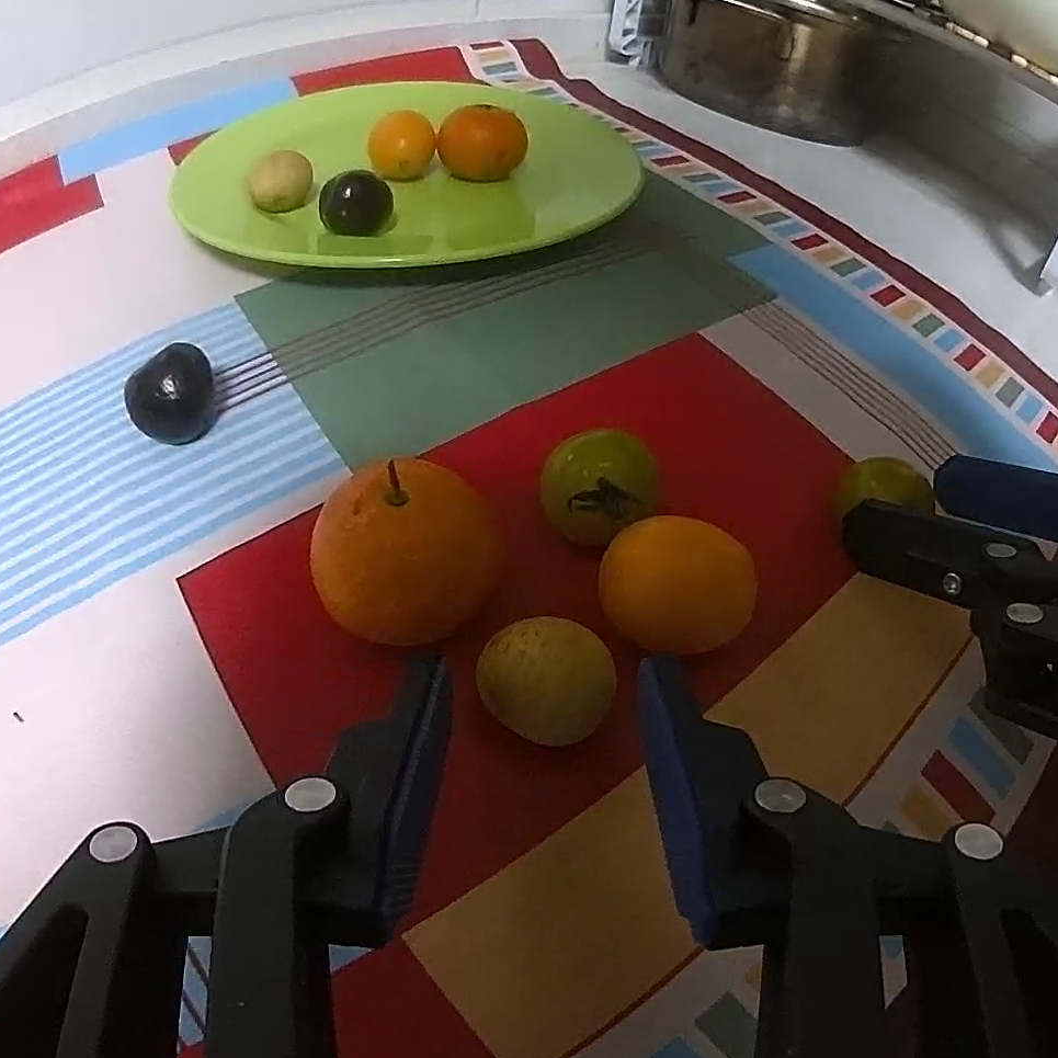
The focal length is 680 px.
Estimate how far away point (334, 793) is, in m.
0.076
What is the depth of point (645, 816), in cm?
12.8
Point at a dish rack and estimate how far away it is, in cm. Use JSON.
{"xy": [976, 45], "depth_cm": 26.4}
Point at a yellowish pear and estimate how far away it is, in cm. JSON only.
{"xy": [544, 682], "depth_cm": 12.4}
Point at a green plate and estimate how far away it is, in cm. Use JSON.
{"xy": [553, 216], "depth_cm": 25.8}
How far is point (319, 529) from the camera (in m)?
0.134
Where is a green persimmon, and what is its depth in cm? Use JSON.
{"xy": [599, 487], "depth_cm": 15.4}
